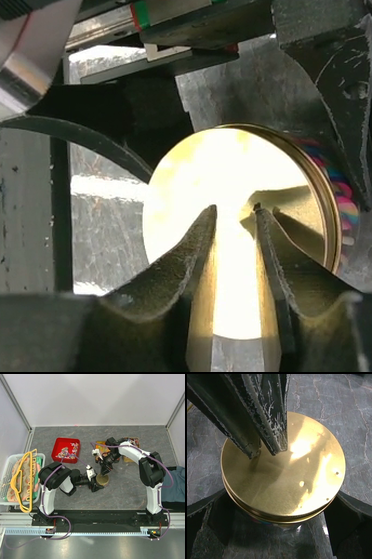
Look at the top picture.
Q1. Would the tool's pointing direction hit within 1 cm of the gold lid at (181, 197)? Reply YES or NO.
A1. NO

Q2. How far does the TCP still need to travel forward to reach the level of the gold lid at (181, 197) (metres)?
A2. 0.019

